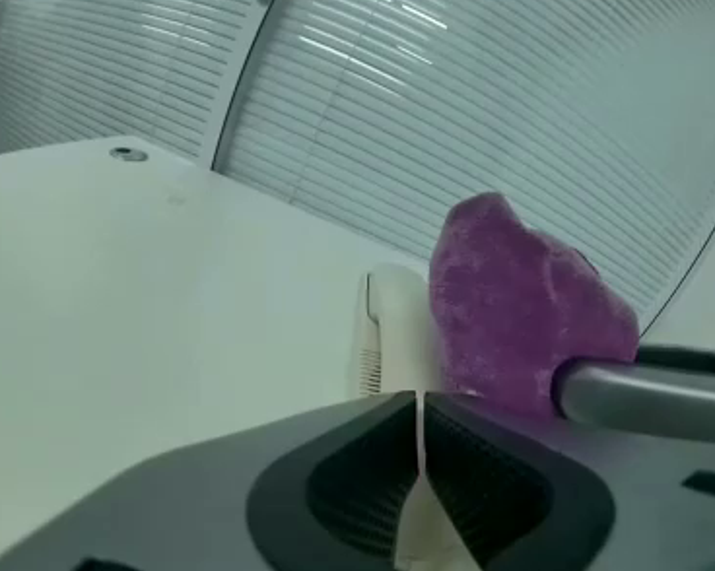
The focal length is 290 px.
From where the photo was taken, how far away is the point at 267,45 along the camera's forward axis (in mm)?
422

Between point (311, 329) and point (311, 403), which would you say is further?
point (311, 329)

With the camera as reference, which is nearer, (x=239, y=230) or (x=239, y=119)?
(x=239, y=230)

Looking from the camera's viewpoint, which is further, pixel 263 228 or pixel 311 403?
pixel 263 228

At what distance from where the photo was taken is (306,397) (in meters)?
0.22

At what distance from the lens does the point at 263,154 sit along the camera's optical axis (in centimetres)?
52.0

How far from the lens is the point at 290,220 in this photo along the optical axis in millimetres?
481

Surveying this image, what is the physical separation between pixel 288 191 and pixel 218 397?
0.43m

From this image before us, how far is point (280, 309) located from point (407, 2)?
0.52 metres

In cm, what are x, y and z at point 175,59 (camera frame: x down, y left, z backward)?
(-40.7, 36.7, -43.5)

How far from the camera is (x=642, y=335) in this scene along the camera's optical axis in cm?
55.7

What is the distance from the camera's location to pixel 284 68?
1.444 ft

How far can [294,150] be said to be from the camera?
50.8 cm

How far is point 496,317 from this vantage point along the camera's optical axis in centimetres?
10.1

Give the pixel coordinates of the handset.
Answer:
[389, 333]

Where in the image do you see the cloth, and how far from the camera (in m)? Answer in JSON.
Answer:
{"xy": [523, 307], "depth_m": 0.097}

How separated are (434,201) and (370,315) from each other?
366mm

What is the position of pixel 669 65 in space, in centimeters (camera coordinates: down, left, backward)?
(-44.0, -60.9, -27.8)

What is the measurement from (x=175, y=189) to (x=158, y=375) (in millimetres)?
329
